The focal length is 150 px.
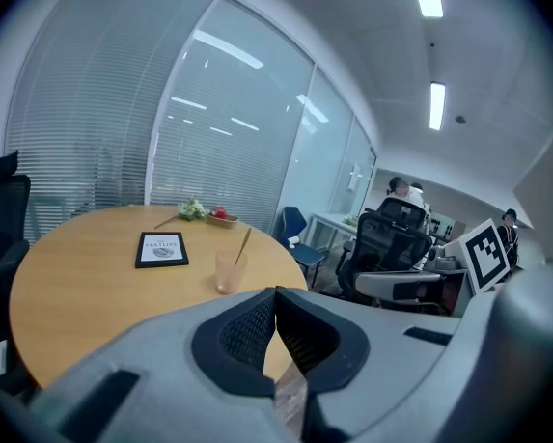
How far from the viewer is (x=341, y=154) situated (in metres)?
1.890

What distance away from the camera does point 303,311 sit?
0.248ft

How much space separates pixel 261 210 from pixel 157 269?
1036mm

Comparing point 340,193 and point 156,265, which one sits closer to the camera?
point 156,265

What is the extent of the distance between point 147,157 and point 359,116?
2.808 m

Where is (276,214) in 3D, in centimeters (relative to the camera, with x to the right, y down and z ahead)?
(0.1, -6.7, 144.9)

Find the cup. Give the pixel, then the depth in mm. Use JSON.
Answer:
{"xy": [229, 271], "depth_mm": 319}

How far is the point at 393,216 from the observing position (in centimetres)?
78.6

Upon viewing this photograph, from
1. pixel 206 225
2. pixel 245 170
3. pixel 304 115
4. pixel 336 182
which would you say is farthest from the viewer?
pixel 336 182

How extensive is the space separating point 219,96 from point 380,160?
4087 millimetres

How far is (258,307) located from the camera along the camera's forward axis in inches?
3.18

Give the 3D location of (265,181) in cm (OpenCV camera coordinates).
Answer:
(-9.0, -34.2, 122.3)

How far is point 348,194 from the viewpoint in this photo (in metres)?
2.556

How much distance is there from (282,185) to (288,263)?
37.30 inches

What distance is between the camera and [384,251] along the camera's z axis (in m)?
0.869

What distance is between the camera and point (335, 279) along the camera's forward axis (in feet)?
6.104

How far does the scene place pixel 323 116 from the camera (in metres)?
1.378

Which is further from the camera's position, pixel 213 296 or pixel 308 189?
pixel 308 189
